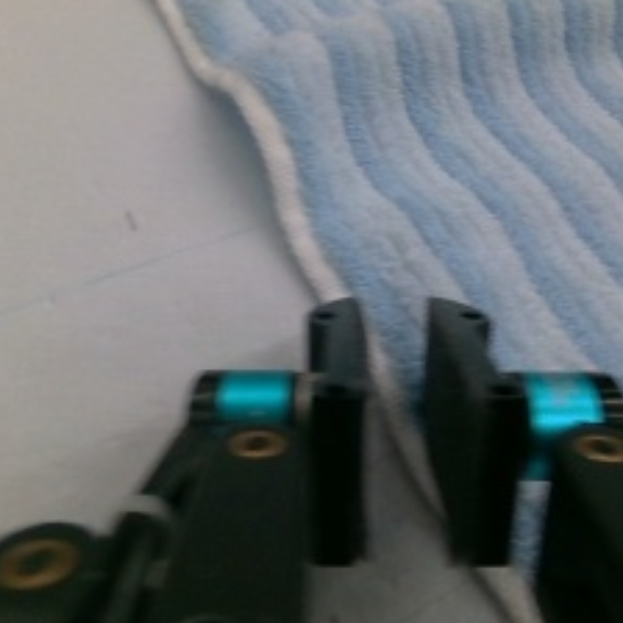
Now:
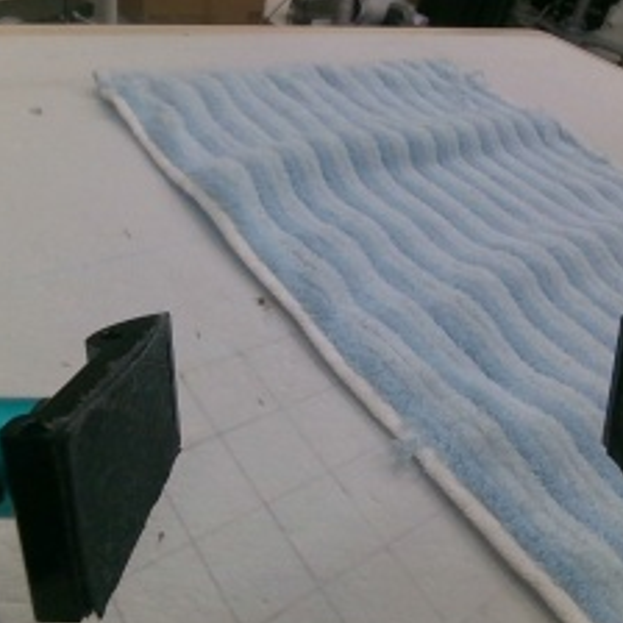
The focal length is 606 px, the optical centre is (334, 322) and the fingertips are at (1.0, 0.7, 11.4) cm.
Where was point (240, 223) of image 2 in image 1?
[308, 182]
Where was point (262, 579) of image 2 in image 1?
out of view
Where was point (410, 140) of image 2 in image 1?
out of view
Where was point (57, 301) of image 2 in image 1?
out of view
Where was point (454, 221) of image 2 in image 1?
out of view
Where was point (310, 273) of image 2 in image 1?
[412, 290]
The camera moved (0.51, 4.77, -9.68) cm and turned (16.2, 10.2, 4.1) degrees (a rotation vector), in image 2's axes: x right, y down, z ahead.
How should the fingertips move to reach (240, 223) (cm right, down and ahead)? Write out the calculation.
In image 1: (308, 182)
Lens distortion: small
Corrected for the turn = (308, 182) rotated by (-16.2, -10.2, -4.1) degrees = (195, 361)
Disparity in y = 361 - 223 = 138 px
Pixels from centre = 361 - 322 = 39 px
Depth = (focal length * move down - pixels from centre * move ahead) / disparity = (606 * 4.77 - 39 * (-9.68)) / 138 = (2890.62 - (-377.52)) / 138 = 3268.14 / 138 = 23.7 cm
Right of the camera = (x - centre x) * depth / focal length = (240 - 334) * 23.7 / 606 = -3.7 cm
Down from the camera = (y - centre y) * depth / focal length = (223 - 322) * 23.7 / 606 = -3.9 cm
From the fingertips = (right, down, depth) - fingertips = (-3.7, -3.9, 23.7) - (1.0, 0.7, 11.4) = (-4.7, -4.6, 12.3) cm
Between the fingers? no
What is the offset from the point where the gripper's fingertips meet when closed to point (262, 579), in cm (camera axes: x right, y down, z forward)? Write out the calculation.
In image 1: out of view, so can't triangulate
Depth: about 13.4 cm
Right of the camera = (x - centre x) * depth / focal length = (262 - 334) * 13.4 / 606 = -1.6 cm
Down from the camera = (y - centre y) * depth / focal length = (579 - 322) * 13.4 / 606 = 5.7 cm
From the fingertips = (right, down, depth) - fingertips = (-1.6, 5.7, 13.4) - (1.0, 0.7, 11.4) = (-2.6, 5.0, 2.0) cm
Between the fingers? no
